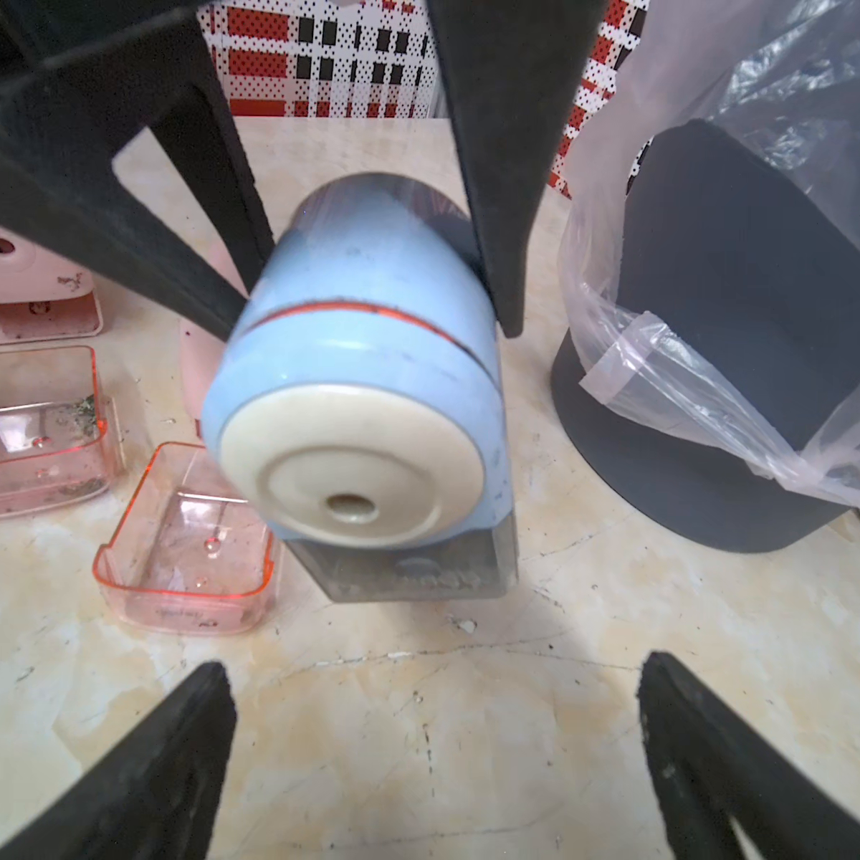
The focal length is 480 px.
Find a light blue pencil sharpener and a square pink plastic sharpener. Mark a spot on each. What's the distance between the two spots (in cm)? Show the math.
Light blue pencil sharpener: at (352, 413), depth ≈ 7.5 cm
Square pink plastic sharpener: at (185, 562), depth ≈ 19.8 cm
Offset across the image ≈ 10.5 cm
Depth offset = 19.8 - 7.5 = 12.3 cm
Total distance = √(offset across the image² + depth offset²) = √(10.5² + 12.3²) = 16.2 cm
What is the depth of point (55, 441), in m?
0.217
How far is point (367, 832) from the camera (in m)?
0.157
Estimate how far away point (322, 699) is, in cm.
17.9
